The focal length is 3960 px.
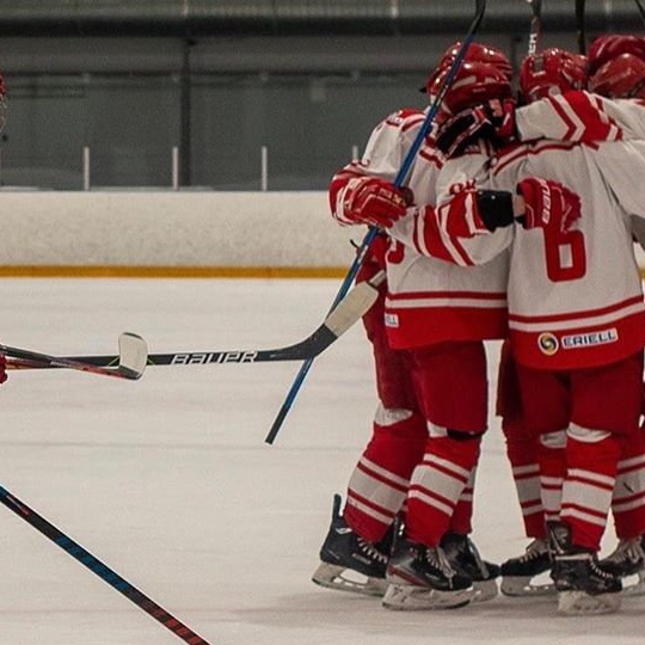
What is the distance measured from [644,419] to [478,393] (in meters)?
0.45

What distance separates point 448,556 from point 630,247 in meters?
0.71

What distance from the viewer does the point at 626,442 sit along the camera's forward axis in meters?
7.65

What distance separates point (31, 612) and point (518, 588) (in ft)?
3.51

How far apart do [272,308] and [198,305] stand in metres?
0.61

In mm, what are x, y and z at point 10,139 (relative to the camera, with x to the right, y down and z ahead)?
(-2996, -1759, 38053)

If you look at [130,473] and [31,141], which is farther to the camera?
[31,141]

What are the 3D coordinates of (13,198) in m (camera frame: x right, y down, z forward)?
(-2.14, -0.86, 27.45)

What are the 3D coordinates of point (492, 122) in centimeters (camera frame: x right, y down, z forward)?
(33, -39, 774)

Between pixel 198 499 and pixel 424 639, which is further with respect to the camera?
pixel 198 499

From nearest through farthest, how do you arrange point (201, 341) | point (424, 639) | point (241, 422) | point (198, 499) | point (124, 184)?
point (424, 639) < point (198, 499) < point (241, 422) < point (201, 341) < point (124, 184)

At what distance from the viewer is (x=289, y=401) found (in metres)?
8.76

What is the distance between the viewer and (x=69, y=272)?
27042 millimetres

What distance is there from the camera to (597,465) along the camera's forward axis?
7445 mm

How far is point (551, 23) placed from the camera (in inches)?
1374

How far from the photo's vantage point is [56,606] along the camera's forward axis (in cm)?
745

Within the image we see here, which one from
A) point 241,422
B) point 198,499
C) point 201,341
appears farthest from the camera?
point 201,341

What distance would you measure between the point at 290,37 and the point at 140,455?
26429 millimetres

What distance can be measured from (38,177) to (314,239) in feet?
17.3

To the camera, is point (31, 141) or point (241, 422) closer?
point (241, 422)

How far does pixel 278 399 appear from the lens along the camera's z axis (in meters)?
14.0

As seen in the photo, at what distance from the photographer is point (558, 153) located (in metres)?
7.59

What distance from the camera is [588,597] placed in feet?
24.3
